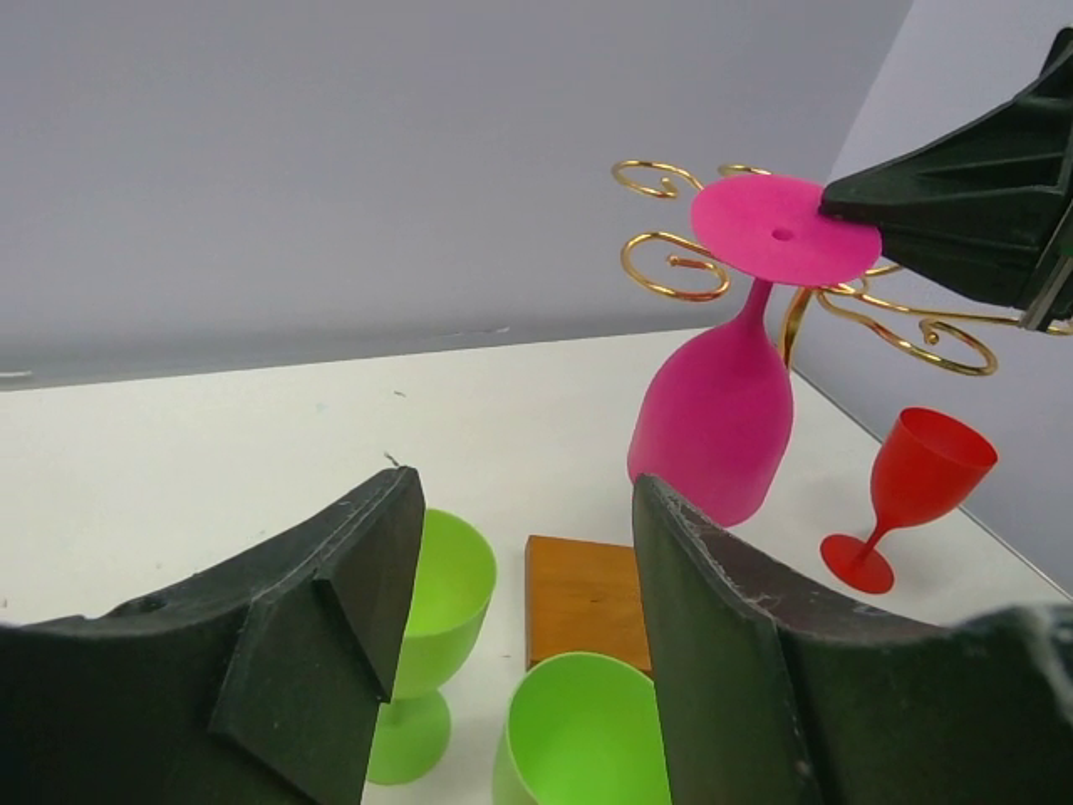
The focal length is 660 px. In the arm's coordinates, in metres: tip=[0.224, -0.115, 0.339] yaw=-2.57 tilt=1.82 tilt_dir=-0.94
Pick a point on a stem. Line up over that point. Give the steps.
Stem: pixel (758, 306)
Spot straight below the gripper: below the image
Offset right in the image ≈ 0.111 m
Offset up in the image ≈ 0.170 m
Image right, in the arm's axes = (cos(yaw), sin(yaw)) = (cos(-2.57), sin(-2.57)) = (-0.841, -0.541)
Image up, in the arm's axes = (-sin(yaw), cos(yaw)) = (0.541, -0.841)
Move = offset right × image right + offset up × image up = 0.111 × (-0.841, -0.541) + 0.170 × (0.541, -0.841) = (-0.001, -0.203) m
Goal = tip + move = (0.224, -0.115) + (-0.001, -0.203) = (0.223, -0.318) m
Length of the move = √((-0.001)² + (-0.203)²) = 0.203 m
Lined up before the move (within 0.02 m)? 0.203 ≥ 0.02, so no
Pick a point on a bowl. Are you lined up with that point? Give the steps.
Bowl: pixel (720, 428)
Spot straight below the gripper: below the image
Offset right in the image ≈ 0.108 m
Offset up in the image ≈ 0.144 m
Image right, in the arm's axes = (cos(yaw), sin(yaw)) = (cos(-2.57), sin(-2.57)) = (-0.841, -0.541)
Image up, in the arm's axes = (-sin(yaw), cos(yaw)) = (0.541, -0.841)
Move = offset right × image right + offset up × image up = 0.108 × (-0.841, -0.541) + 0.144 × (0.541, -0.841) = (-0.013, -0.180) m
Goal = tip + move = (0.224, -0.115) + (-0.013, -0.180) = (0.211, -0.295) m
Length of the move = √((-0.013)² + (-0.180)²) = 0.180 m
Lined up (within 0.02 m)? 0.180 ≥ 0.02, so no
